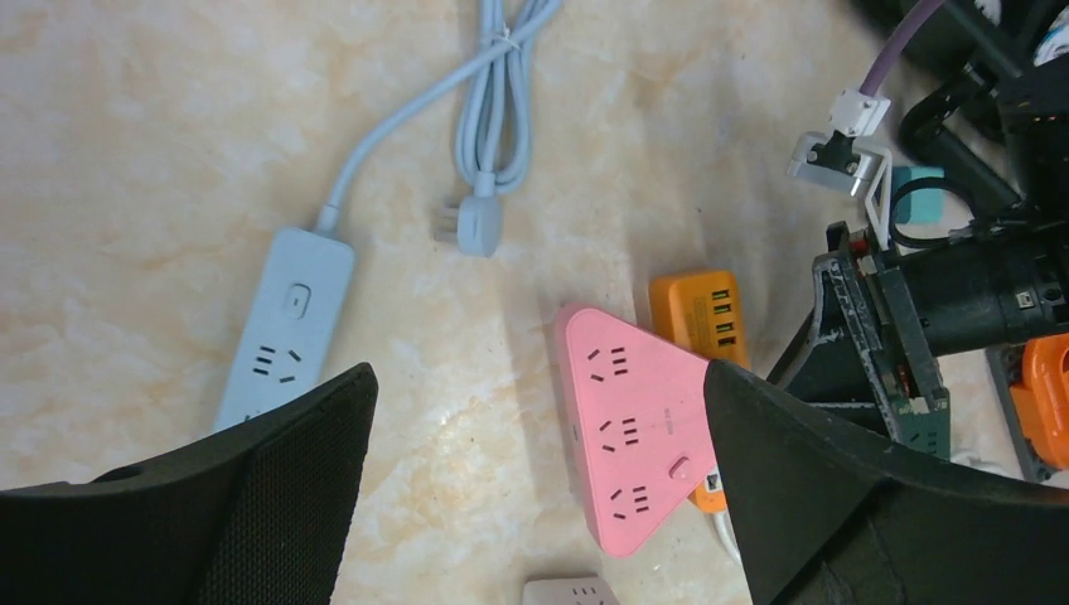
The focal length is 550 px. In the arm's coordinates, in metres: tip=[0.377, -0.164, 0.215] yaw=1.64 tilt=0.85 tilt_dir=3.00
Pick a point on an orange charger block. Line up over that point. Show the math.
Orange charger block: at (696, 309)
Where the gripper would land: (469, 320)
Error right in the image ≈ 0.141 m
Error up in the image ≈ 0.008 m
Image right, in the arm's axes = (cos(yaw), sin(yaw)) = (cos(1.64), sin(1.64)) = (-0.069, 0.998)
Image up, in the arm's axes = (-sin(yaw), cos(yaw)) = (-0.998, -0.069)
Move = error right * image right + error up * image up = 0.141 * (-0.069, 0.998) + 0.008 * (-0.998, -0.069) = (-0.018, 0.140) m
Target = tip + move = (0.377, -0.164) + (-0.018, 0.140) = (0.359, -0.024) m
Distance to move = sqrt((-0.018)^2 + 0.140^2) = 0.141 m
Lined up before the move (within 0.02 m)? 0.141 >= 0.02, so no
